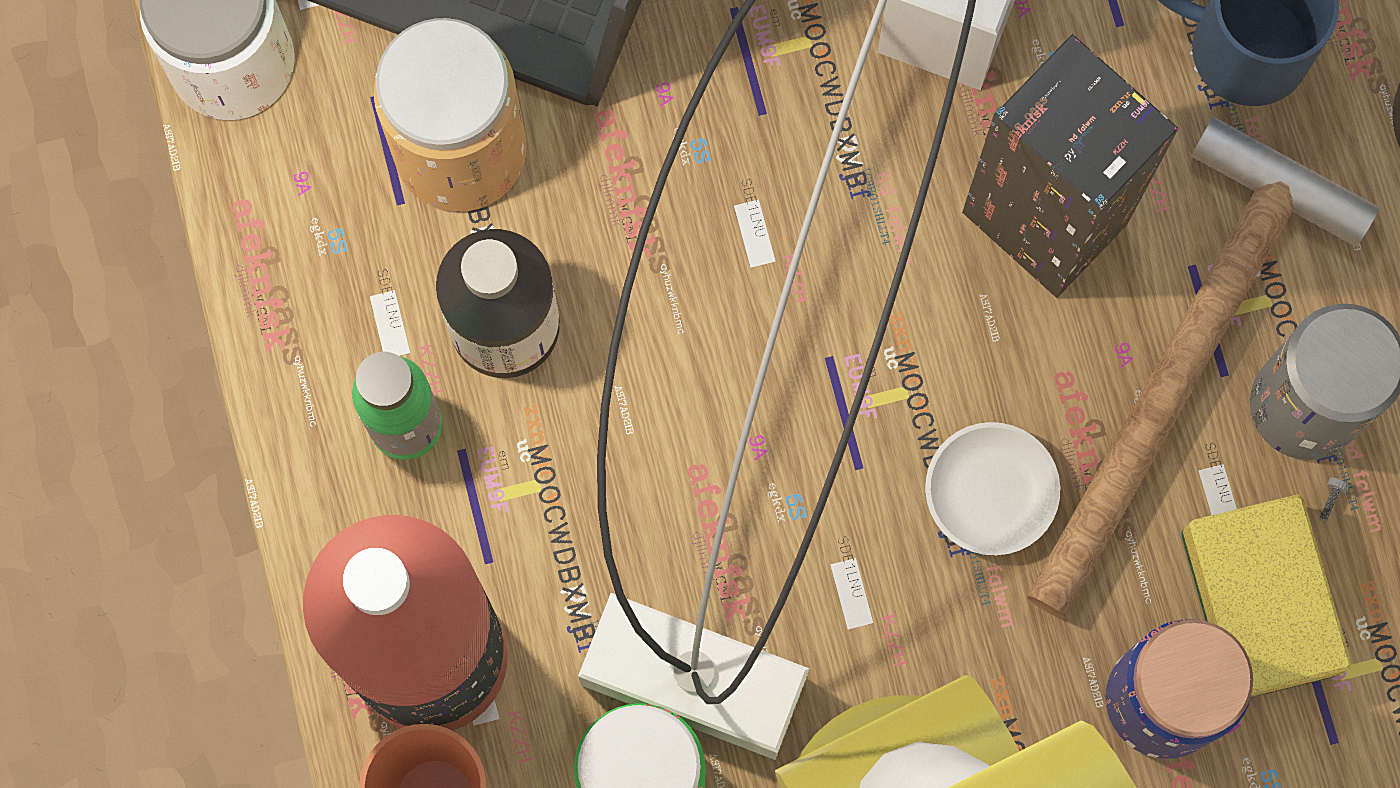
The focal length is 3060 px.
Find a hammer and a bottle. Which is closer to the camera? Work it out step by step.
Hammer: at (1196, 339), depth ≈ 176.6 cm
Bottle: at (406, 622), depth ≈ 147.9 cm
Comparison: 147.9 < 176.6
Answer: bottle
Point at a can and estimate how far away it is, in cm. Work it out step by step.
Pixel: (1327, 382)
Opposite edges: (1286, 340), (1369, 423)
Apparent size = √((1369 − 1286)² + (423 − 340)²) = 117 px
Physical size ≈ 6.3 cm
Distance from the camera = focal length × physical size / apparent size = 3060 × 6.3 / 117 = 164.8 cm
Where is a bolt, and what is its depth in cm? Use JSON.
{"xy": [1336, 489], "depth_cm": 176.6}
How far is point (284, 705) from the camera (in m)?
2.41
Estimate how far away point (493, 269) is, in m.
1.66
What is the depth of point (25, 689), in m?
2.41
